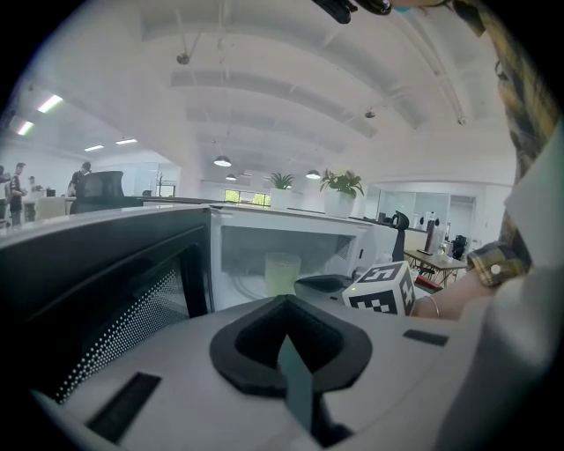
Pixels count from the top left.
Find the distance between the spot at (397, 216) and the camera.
Around 0.95 metres.
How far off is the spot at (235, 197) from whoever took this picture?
It's 5.39 metres away.
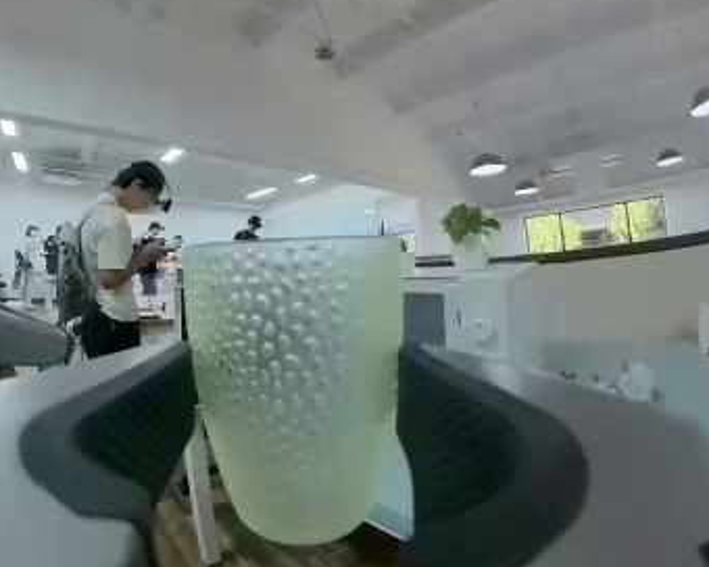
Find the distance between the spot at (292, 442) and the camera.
Around 0.09 metres.
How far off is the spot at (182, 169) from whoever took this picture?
It's 4.76 metres away.
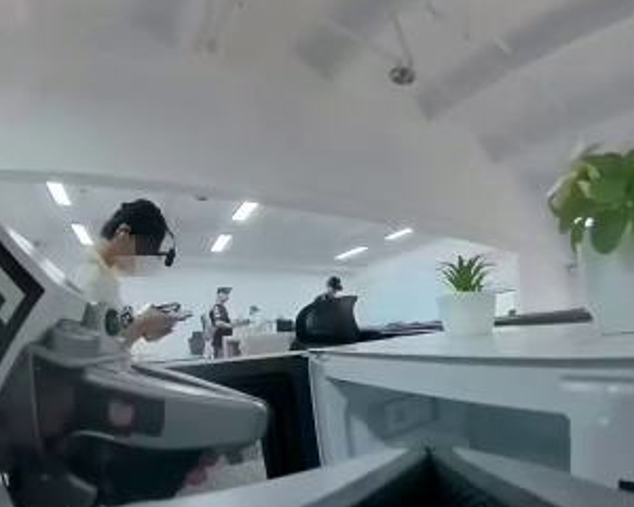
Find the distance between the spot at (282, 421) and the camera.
Around 0.34 metres.
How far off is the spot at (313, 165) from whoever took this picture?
It's 3.27 metres away.
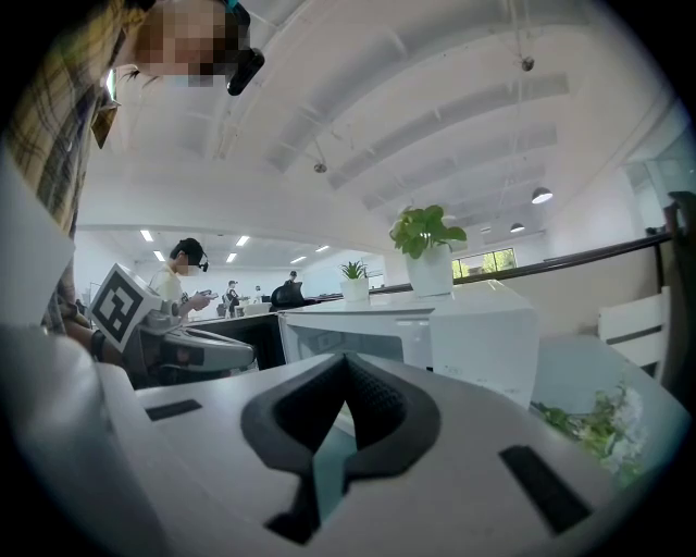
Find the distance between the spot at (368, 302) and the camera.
Around 0.29 metres.
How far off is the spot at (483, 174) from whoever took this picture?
It's 2.82 metres away.
